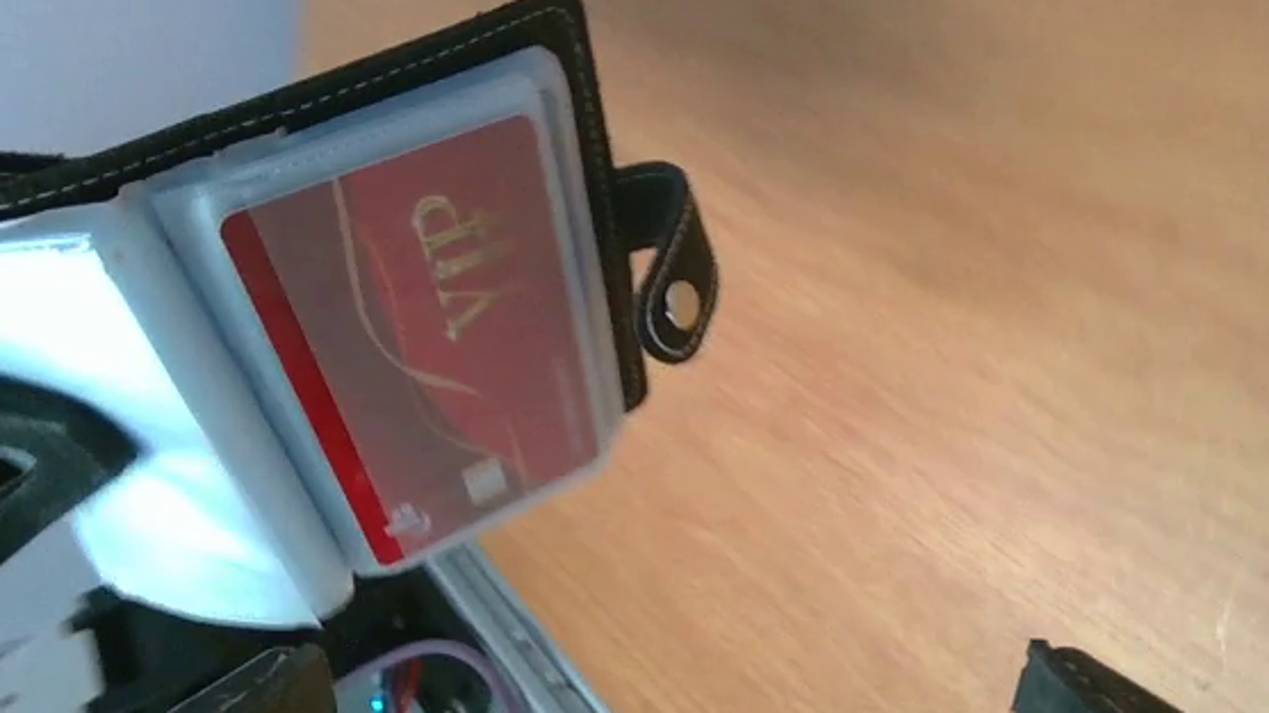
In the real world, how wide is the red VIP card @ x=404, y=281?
Roughly 1.9 inches
